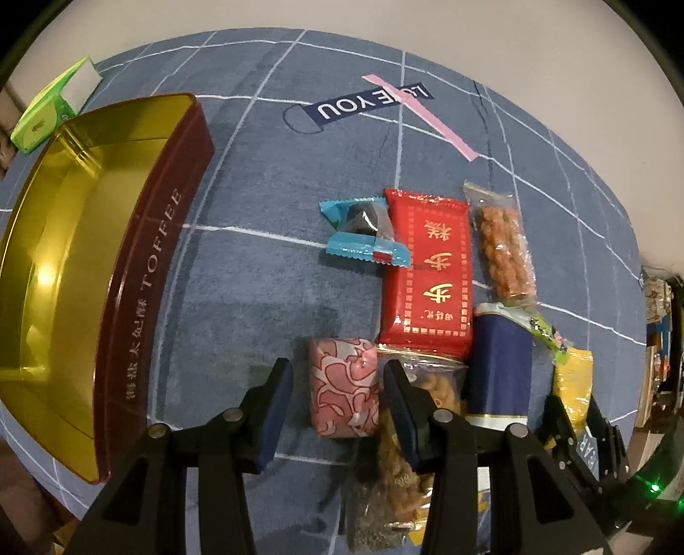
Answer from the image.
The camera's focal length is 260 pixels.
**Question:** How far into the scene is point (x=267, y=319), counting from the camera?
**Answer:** around 14.1 cm

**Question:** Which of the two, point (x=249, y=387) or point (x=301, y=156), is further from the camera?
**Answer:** point (x=301, y=156)

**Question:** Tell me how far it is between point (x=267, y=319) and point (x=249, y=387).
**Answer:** around 4.0 cm

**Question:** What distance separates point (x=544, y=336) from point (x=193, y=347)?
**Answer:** around 24.1 cm

